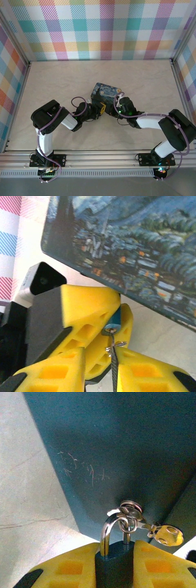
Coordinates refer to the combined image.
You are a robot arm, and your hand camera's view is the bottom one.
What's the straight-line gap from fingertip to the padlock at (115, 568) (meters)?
0.023 meters
